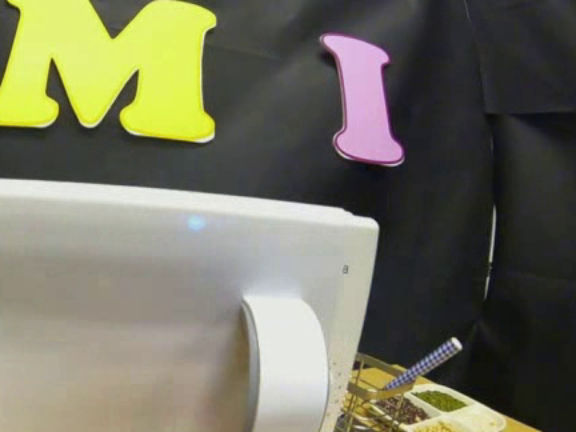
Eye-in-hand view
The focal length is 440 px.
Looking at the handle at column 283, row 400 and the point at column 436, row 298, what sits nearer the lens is the handle at column 283, row 400.
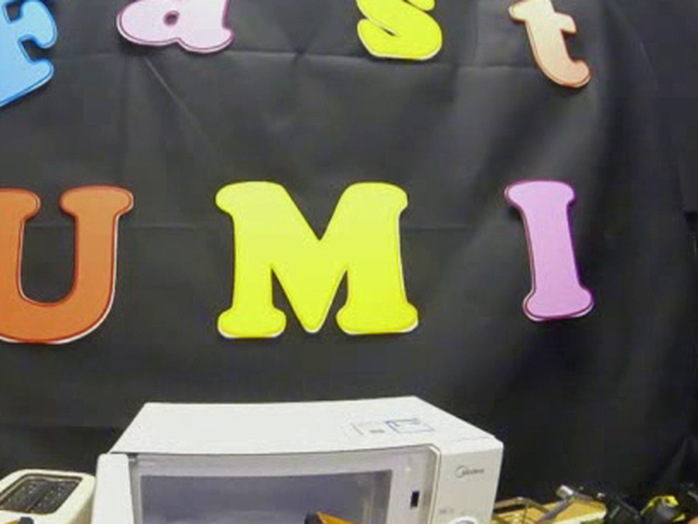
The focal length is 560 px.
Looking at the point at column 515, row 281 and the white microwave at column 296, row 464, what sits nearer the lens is the white microwave at column 296, row 464.
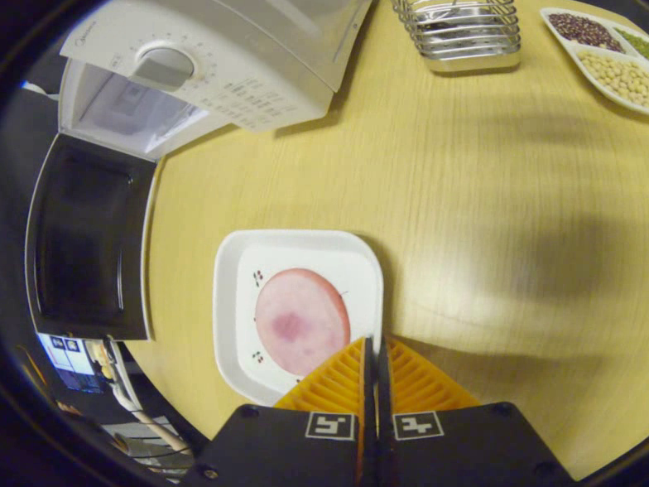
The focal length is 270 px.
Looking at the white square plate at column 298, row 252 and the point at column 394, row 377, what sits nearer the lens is the point at column 394, row 377.
